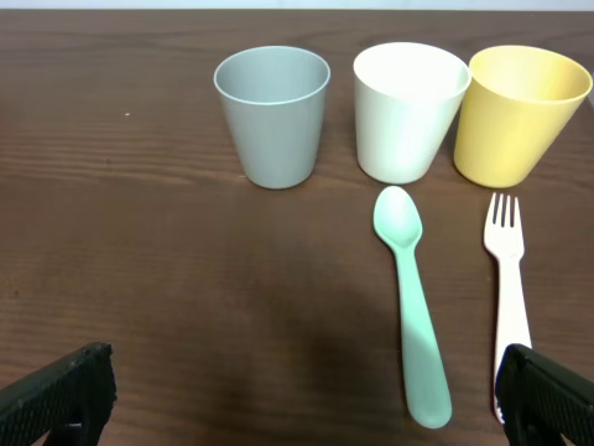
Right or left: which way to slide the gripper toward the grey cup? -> Left.
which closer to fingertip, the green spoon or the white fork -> The green spoon.
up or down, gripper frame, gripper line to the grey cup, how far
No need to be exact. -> Up 2 cm.
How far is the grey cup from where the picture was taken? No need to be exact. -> 25 cm.
